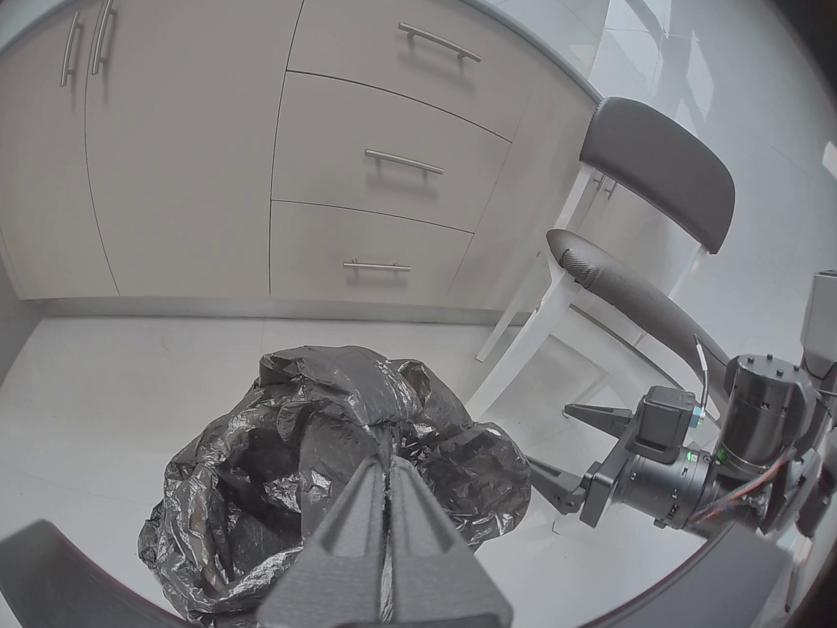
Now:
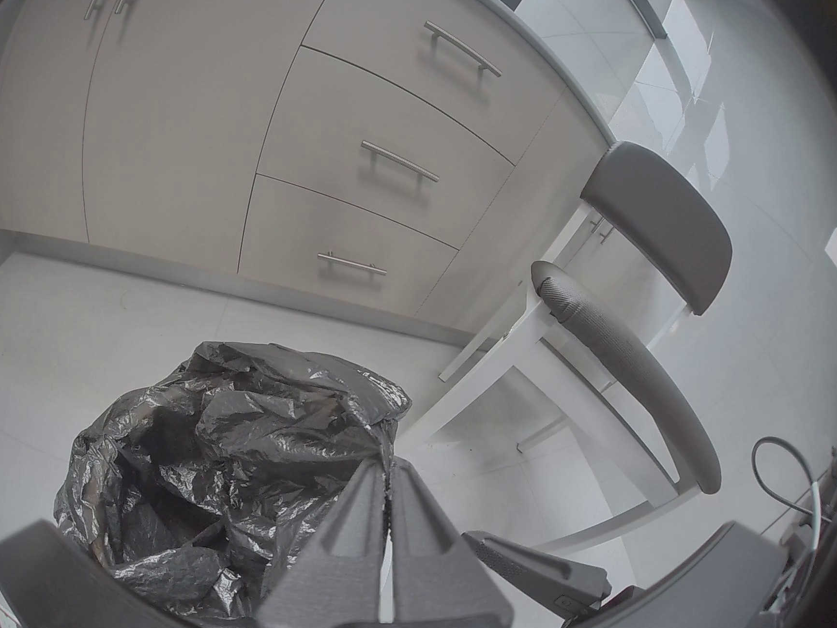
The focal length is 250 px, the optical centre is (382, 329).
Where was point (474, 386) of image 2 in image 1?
[517, 359]
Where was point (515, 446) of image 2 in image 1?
[561, 412]
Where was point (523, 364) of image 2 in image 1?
[558, 332]
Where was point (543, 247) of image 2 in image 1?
[554, 214]
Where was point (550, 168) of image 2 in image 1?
[545, 137]
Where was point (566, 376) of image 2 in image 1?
[599, 336]
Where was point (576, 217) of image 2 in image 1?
[579, 180]
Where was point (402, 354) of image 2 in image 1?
[436, 342]
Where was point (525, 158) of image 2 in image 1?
[520, 132]
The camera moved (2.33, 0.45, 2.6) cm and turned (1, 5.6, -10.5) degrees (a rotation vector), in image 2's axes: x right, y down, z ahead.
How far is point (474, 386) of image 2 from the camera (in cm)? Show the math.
Same point in image 1: (517, 359)
Lens distortion: too large to triangulate
Depth: about 27.6 cm
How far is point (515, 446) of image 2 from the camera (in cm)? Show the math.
Same point in image 1: (561, 412)
Lens distortion: too large to triangulate
Depth: about 66.5 cm
